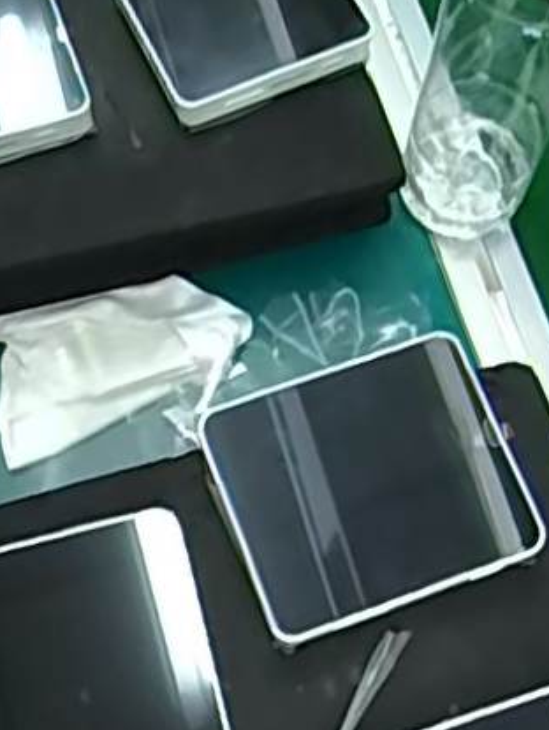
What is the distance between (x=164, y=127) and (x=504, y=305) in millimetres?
189

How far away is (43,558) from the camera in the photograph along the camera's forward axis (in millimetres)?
428

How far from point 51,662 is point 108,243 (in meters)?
0.178

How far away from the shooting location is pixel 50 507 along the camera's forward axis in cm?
37.0

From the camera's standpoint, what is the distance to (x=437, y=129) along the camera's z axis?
22.34 inches

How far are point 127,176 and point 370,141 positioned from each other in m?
0.111

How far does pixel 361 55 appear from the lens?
0.511 meters

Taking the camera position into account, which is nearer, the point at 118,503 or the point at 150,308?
the point at 118,503

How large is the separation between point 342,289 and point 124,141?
0.432 ft

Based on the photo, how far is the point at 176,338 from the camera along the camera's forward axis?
52.4 centimetres

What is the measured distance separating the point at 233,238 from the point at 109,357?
84mm

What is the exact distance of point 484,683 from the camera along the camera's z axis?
0.354m

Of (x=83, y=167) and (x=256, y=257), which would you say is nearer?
(x=83, y=167)

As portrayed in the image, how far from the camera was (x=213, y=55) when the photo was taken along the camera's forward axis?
1.615ft

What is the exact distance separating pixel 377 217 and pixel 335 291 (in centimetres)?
4.3

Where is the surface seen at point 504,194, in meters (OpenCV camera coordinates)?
(0.113, -0.084, 0.544)

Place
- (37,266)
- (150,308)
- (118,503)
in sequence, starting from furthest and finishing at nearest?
(150,308)
(37,266)
(118,503)

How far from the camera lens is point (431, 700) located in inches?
13.81

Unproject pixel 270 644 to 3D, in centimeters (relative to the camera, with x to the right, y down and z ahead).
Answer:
(-0.1, 9.3, 35.9)

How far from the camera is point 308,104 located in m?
0.512

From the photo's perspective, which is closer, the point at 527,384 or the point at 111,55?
the point at 527,384

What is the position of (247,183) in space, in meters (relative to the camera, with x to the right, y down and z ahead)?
(-0.012, -0.080, 0.489)

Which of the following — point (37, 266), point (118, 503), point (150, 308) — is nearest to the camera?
point (118, 503)
